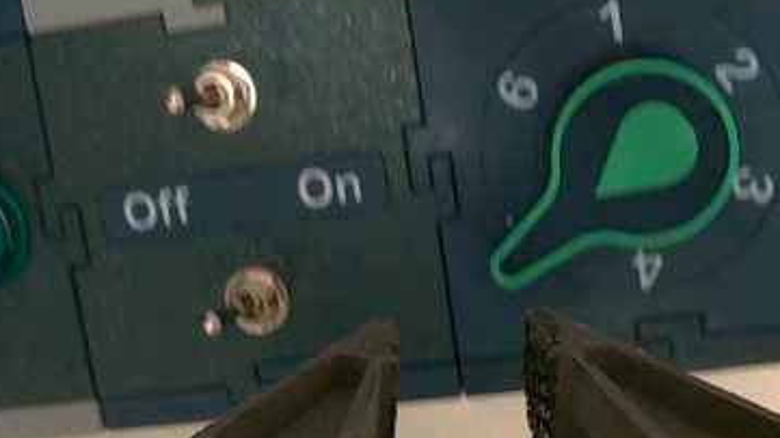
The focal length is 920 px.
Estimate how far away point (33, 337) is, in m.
0.25
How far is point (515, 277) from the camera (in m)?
0.21
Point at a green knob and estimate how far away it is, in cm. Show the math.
Pixel: (636, 162)
Endpoints: (546, 154), (702, 229)
Apparent size = sqrt((702 - 546)^2 + (229 - 154)^2) = 173 px
Actual size: about 3.9 cm
Depth = focal length * actual size / apparent size = 920 * 3.9 / 173 = 20.7 cm
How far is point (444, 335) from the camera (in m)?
0.24
